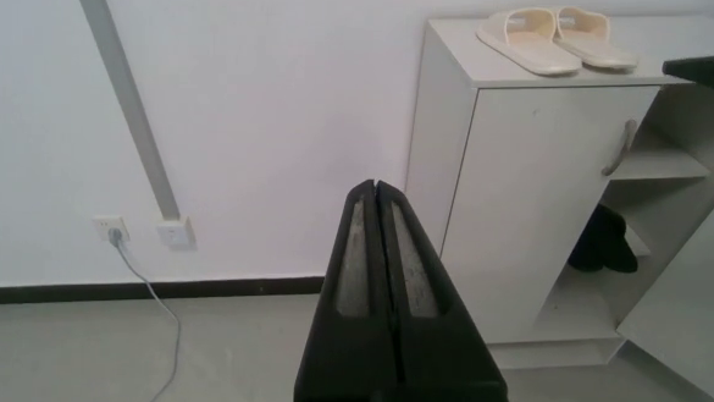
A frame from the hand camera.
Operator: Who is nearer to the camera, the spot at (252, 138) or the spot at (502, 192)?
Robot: The spot at (502, 192).
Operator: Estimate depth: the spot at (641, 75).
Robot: 50.1 cm.
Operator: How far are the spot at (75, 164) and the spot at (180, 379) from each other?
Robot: 51.2 cm.
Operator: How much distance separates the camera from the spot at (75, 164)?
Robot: 77.3 cm.
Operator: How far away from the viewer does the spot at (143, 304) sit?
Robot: 100.7 cm.
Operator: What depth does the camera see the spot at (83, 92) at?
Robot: 69.2 cm.
